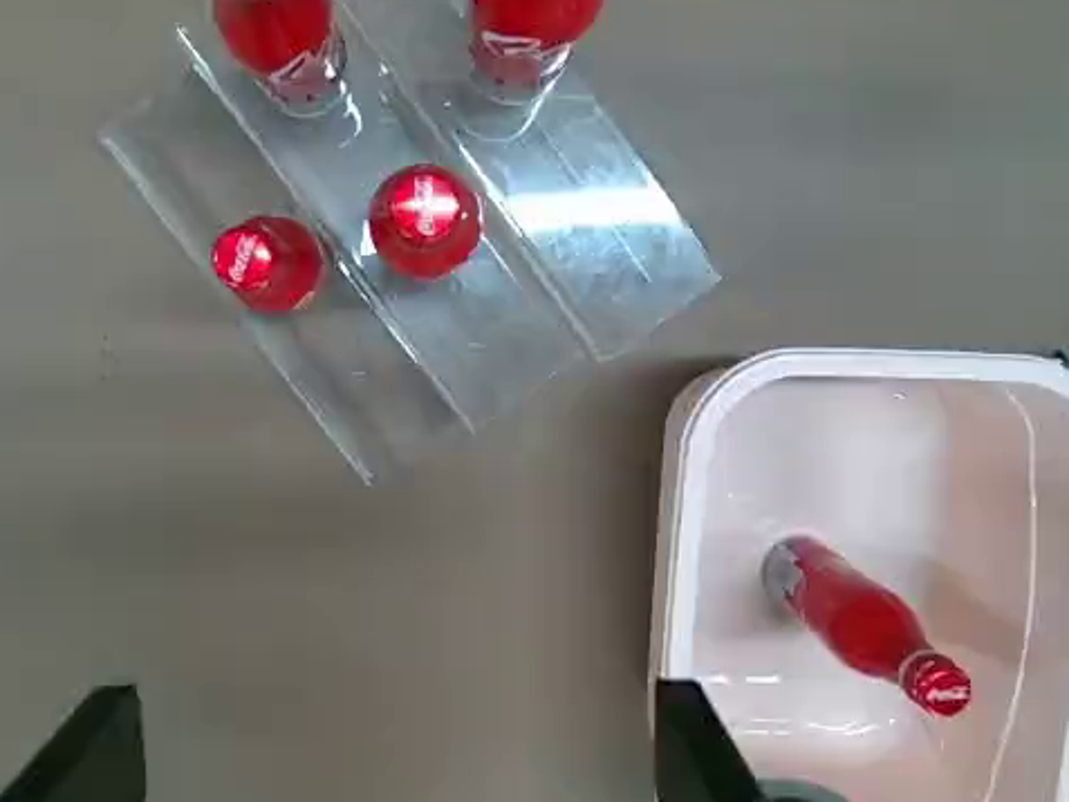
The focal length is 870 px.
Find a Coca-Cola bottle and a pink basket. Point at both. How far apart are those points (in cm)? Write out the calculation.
Coca-Cola bottle: pixel (863, 623), depth ≈ 49.3 cm
Pink basket: pixel (695, 516), depth ≈ 46.3 cm
Difference across the image ≈ 12.5 cm
Depth difference = 49.3 − 46.3 = 3.0 cm
Straight-line distance = √(difference across the image² + depth difference²) = √(12.5² + 3.0²) = 12.9 cm
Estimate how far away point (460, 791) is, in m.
0.628
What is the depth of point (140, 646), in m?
0.611
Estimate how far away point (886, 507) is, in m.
0.602
